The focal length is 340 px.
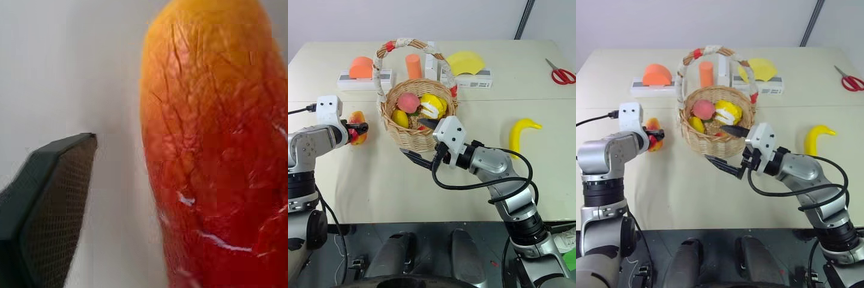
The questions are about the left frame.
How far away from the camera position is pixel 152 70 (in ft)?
0.271

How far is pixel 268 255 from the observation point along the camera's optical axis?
69 mm

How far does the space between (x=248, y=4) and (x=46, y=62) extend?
70 millimetres

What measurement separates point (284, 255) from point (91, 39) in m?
0.091

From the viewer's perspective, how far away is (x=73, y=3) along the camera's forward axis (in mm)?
122

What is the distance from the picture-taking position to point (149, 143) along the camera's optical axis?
0.271ft

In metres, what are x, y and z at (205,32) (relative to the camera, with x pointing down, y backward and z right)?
(-0.026, -0.077, 0.014)

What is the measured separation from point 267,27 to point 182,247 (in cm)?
5.7

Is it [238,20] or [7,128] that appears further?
[7,128]

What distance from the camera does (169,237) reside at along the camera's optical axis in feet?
0.259

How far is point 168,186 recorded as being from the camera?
0.078 metres

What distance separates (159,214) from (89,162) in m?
0.026

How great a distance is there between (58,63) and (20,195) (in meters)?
0.062

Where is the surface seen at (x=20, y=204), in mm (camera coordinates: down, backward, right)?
(11, -67, -23)

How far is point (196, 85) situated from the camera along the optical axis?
0.076 m

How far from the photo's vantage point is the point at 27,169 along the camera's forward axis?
0.075m

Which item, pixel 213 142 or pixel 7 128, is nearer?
pixel 213 142

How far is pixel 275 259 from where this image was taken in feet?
0.226

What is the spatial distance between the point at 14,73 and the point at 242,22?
0.258 feet

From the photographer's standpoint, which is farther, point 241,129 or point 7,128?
point 7,128

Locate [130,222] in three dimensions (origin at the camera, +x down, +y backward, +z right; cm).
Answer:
(2.2, -9.9, -0.4)
